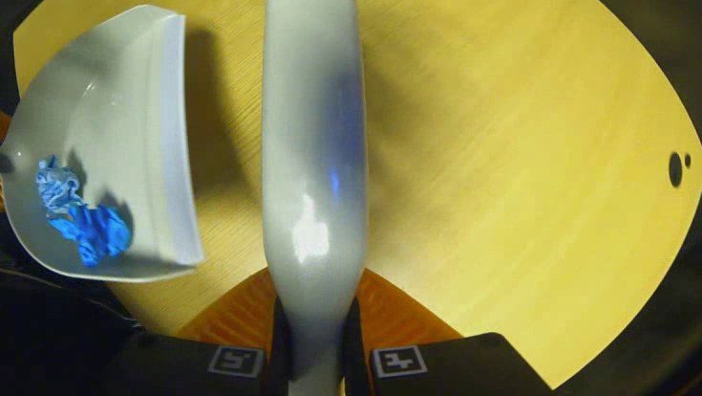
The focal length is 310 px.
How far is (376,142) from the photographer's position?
0.228 m

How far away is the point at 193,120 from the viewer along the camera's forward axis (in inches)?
8.57

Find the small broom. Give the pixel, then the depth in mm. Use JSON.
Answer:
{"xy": [310, 123], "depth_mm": 90}

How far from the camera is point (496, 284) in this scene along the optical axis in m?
0.243

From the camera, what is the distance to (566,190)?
234mm

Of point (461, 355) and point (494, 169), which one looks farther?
point (494, 169)

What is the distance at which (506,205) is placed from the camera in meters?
0.236

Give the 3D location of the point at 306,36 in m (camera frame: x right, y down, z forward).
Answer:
(-0.014, -0.060, 0.088)

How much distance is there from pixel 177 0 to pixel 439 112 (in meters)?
0.276

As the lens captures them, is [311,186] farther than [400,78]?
No

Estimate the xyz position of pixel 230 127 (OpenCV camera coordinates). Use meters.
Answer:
(-0.094, -0.061, 0.220)

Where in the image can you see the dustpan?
[114,123]

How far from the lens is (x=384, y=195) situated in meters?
0.231

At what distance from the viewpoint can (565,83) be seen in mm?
227

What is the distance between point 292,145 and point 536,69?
0.264 m

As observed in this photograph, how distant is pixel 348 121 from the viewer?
95 mm

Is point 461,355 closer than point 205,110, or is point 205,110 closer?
point 461,355

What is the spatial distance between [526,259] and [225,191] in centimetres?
26.8

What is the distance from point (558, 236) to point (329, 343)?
242 mm
